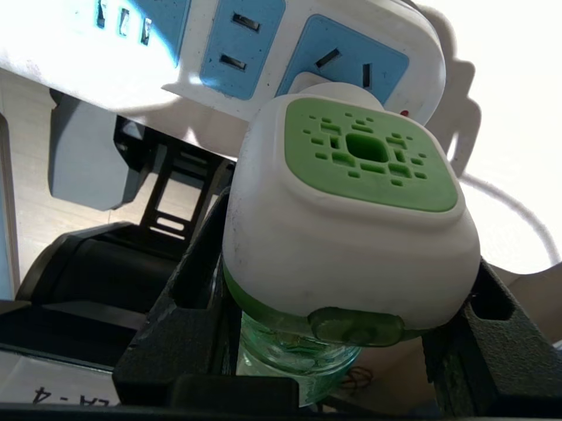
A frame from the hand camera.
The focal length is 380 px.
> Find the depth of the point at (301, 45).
Approximately 5.5 in.
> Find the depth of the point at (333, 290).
Approximately 3.0 in.
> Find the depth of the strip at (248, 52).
Approximately 5.7 in.
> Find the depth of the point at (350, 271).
Approximately 2.9 in.
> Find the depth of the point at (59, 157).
Approximately 33.2 in.
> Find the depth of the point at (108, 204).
Approximately 36.3 in.
